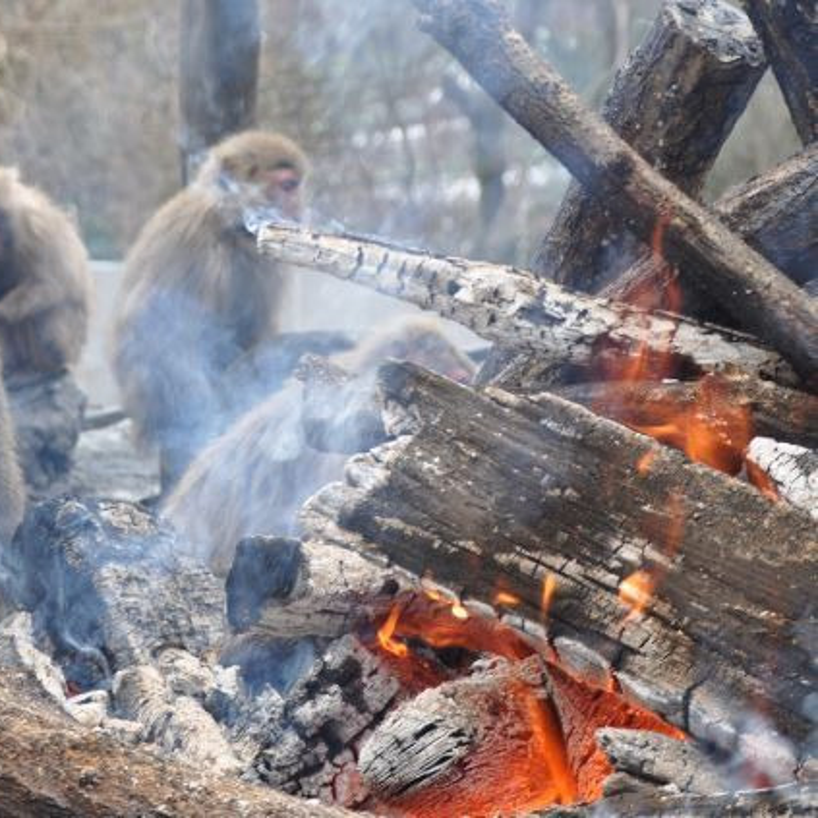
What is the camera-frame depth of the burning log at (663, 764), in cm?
272.3
